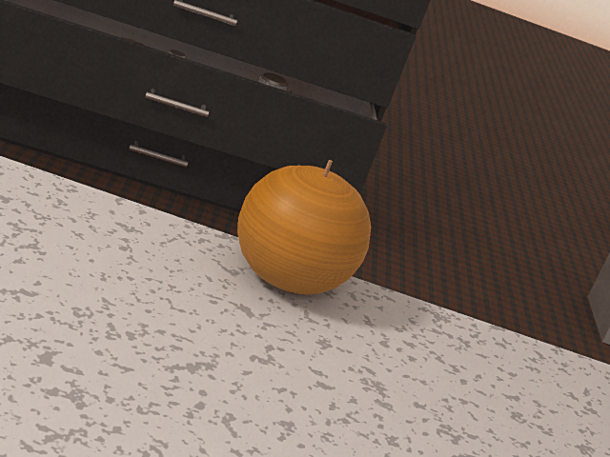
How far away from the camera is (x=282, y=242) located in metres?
0.689

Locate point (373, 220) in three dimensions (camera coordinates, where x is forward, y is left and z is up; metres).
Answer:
(2.589, -0.147, 0.017)

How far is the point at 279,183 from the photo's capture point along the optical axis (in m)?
0.702

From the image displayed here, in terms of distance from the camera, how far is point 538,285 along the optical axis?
2583 millimetres

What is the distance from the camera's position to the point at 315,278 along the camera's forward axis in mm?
699

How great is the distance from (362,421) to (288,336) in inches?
3.01

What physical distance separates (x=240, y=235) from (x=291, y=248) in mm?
40

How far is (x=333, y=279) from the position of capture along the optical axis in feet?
2.314

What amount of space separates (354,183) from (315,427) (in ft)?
5.313

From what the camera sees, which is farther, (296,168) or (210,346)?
(296,168)

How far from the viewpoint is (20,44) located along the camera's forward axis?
6.854ft

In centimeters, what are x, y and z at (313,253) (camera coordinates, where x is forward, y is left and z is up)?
(68.9, -0.5, -1.4)

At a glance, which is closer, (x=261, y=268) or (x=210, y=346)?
(x=210, y=346)

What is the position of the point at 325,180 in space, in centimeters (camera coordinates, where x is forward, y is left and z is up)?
(70.6, -1.2, 2.8)

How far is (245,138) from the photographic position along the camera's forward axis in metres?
2.174

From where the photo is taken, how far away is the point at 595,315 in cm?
251.7

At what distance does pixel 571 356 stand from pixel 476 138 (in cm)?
260.5

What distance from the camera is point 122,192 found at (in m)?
2.294

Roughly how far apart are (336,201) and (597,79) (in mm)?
3990

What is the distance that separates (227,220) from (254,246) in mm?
1648
